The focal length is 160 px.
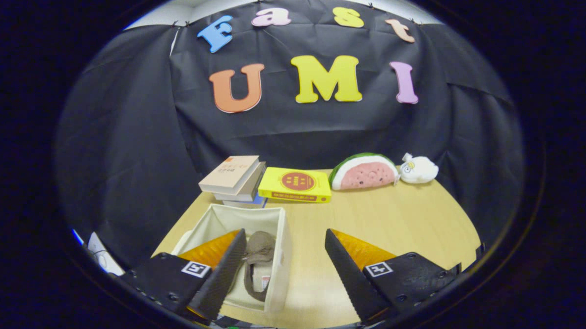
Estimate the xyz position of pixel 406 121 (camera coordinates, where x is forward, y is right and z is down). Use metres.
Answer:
(0.730, 0.680, -0.295)

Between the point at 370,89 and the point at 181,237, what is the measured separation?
3.748 ft

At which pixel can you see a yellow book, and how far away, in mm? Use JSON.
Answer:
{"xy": [294, 184], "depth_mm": 579}

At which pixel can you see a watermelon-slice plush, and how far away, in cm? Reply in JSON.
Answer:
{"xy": [363, 173], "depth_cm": 56.1}

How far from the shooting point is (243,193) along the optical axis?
516mm

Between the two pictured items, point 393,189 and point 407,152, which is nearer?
point 393,189

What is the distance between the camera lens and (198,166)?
3.269 ft

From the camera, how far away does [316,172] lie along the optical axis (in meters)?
0.675

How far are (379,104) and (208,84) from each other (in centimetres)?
103.7

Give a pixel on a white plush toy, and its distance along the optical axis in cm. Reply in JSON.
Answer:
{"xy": [418, 169], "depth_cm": 53.0}

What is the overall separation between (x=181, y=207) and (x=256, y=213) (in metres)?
0.898

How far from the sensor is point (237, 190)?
1.708 feet

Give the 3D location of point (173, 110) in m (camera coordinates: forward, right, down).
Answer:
(0.785, -0.819, -0.424)

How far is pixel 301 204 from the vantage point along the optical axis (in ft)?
1.832

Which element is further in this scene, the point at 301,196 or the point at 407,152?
the point at 407,152

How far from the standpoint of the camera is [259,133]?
86.7 cm

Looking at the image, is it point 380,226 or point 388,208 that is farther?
point 388,208

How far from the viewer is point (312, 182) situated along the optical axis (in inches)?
23.55

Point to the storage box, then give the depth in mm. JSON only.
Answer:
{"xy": [279, 249], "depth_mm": 223}

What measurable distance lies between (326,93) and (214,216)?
78.3 cm

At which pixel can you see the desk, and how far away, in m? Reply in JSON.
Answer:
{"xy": [389, 215], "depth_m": 0.437}

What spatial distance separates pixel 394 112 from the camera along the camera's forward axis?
0.715 m
